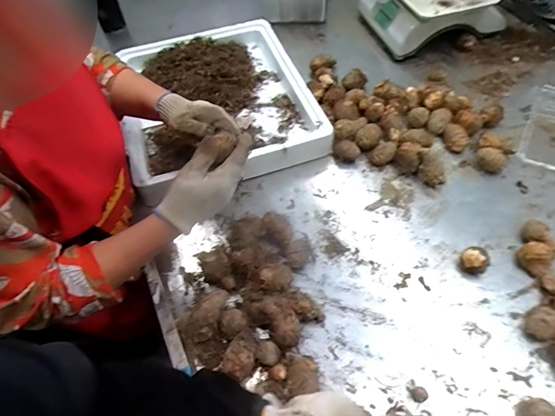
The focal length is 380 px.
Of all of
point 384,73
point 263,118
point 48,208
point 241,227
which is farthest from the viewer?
point 384,73

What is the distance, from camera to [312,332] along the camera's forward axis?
0.569 m

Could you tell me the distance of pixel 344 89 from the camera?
843mm

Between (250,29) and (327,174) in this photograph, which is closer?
(327,174)

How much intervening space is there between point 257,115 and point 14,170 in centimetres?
50.4

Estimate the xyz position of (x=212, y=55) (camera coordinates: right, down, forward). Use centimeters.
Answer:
(-15.0, -35.4, 87.2)

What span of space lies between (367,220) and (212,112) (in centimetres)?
32.8

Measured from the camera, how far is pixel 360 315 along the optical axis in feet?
1.907

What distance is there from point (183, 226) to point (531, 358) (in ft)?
1.723

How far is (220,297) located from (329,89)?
20.50 inches

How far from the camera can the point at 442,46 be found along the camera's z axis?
91.9 centimetres

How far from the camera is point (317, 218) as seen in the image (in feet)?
2.226

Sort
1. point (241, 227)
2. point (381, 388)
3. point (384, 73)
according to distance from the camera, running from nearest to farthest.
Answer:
point (381, 388), point (241, 227), point (384, 73)

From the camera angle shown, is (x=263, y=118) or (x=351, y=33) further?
(x=351, y=33)

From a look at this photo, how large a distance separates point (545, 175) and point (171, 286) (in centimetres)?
71.1

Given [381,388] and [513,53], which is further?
[513,53]

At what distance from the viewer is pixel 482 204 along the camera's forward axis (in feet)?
2.225

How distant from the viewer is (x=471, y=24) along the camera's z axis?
882mm

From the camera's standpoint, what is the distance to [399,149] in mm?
711

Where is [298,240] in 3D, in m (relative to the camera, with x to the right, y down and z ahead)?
(0.035, 0.055, 0.631)

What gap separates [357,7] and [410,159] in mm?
557

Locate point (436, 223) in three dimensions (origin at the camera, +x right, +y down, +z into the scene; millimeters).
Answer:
(281, 27, 664)

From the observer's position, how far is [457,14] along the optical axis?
0.850m
